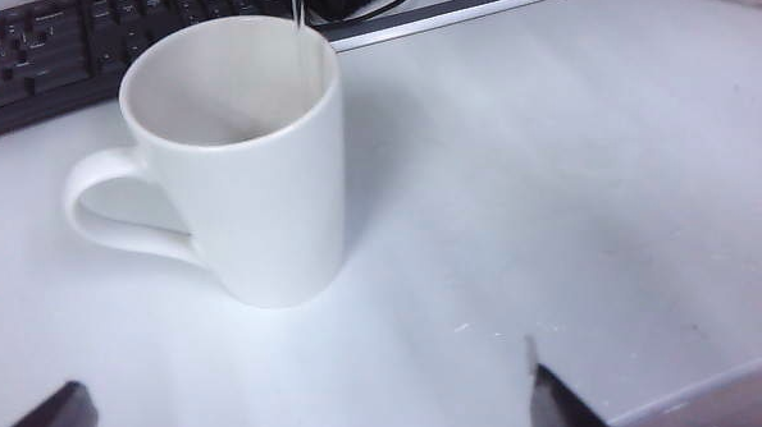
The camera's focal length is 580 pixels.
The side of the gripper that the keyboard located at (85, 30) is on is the left.
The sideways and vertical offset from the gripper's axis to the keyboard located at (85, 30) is 20.0 centimetres left and 4.6 centimetres down.
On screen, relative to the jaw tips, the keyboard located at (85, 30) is higher.
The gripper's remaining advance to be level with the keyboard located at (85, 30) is 35.9 centimetres.
